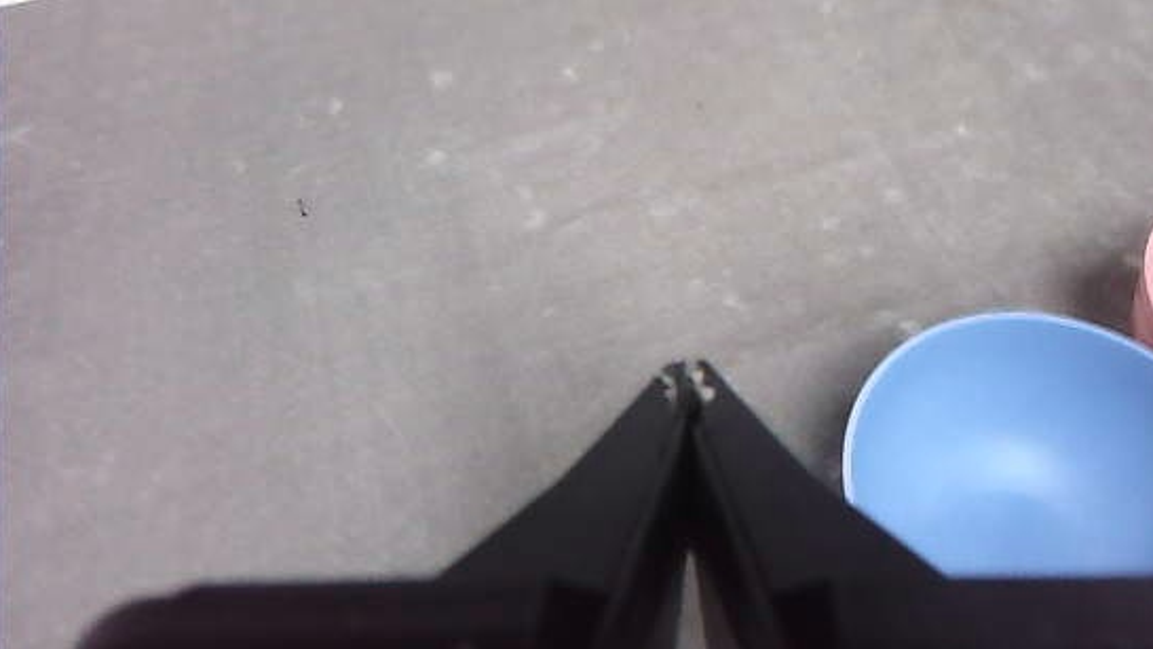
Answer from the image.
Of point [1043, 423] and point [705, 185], point [705, 185] is lower.
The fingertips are 278 mm off the table.
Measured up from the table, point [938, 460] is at 17 mm.
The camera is 394 mm above the table.
